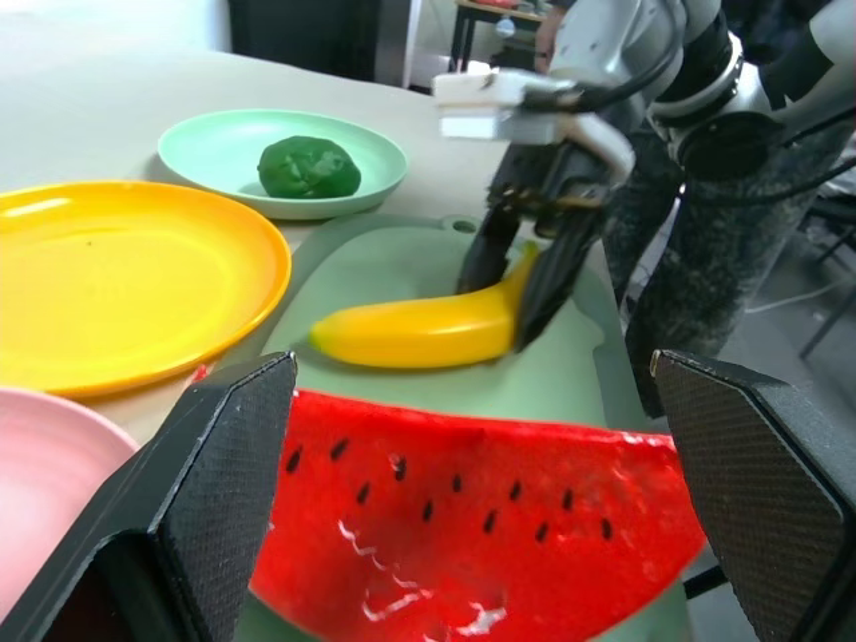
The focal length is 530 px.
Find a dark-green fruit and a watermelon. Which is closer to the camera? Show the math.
Dark-green fruit: at (301, 166), depth ≈ 36.8 cm
Watermelon: at (423, 527), depth ≈ 14.3 cm
Comparison: 14.3 < 36.8
Answer: watermelon
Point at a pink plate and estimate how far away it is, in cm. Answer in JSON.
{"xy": [60, 448], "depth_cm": 18.7}
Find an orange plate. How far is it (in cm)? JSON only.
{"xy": [131, 281], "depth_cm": 29.0}
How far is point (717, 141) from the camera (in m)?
0.340
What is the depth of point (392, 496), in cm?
14.2
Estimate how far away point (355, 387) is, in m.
0.244
